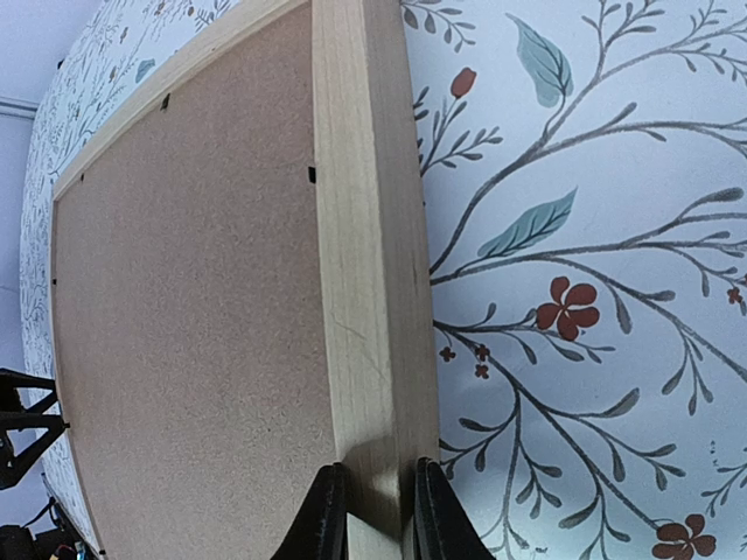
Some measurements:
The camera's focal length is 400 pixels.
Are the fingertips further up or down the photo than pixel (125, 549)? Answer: up
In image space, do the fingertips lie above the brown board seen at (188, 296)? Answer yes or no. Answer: no
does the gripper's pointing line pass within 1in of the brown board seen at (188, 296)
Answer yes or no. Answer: no
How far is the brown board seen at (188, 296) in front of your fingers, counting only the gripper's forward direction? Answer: roughly 68mm
